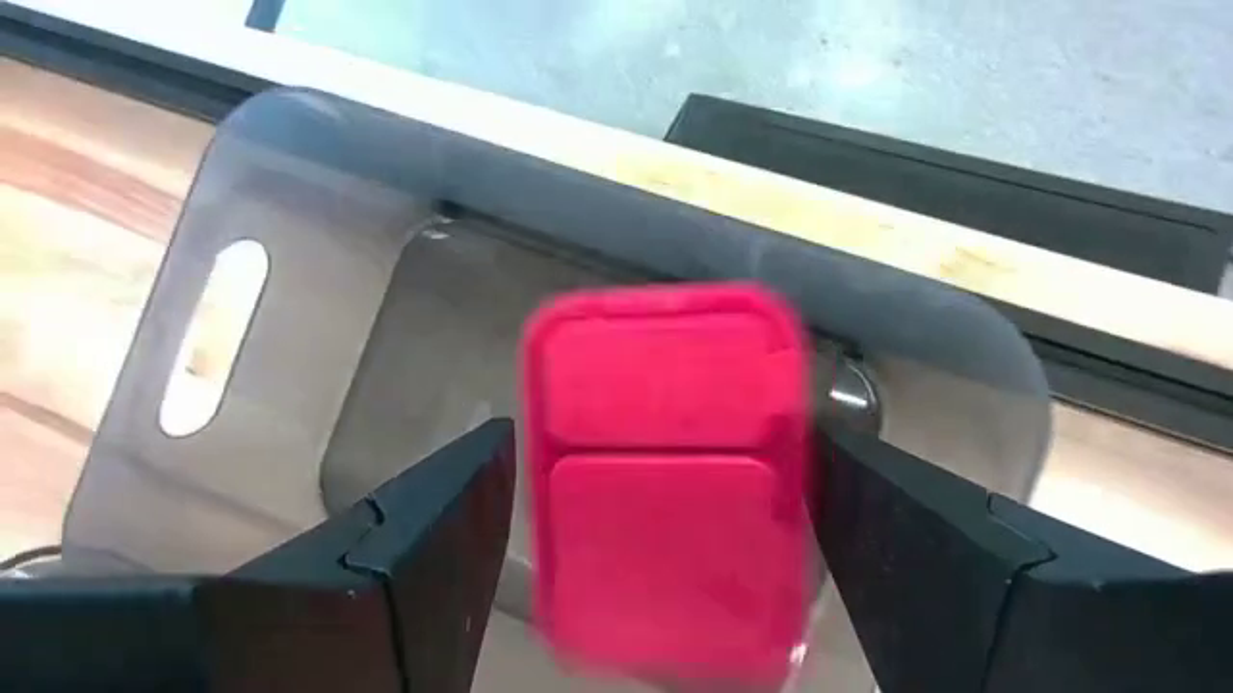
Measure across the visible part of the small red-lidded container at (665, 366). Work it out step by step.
Real size ≈ 4.2 cm
Edge pixels: (532, 482), (802, 482)
Size in pixels = 802 − 532 = 270 px
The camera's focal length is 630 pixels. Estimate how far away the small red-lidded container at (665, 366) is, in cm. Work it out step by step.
Distance = focal length × real size ÷ size in pixels = 630 × 4.2 ÷ 270 = 9.8 cm
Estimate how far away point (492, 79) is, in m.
1.171
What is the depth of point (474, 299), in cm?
22.5
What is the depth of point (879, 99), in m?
1.037
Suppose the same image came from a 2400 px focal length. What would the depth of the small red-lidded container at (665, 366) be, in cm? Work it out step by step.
Distance = focal length × real size ÷ size in pixels = 2400 × 4.2 ÷ 270 = 37.3 cm
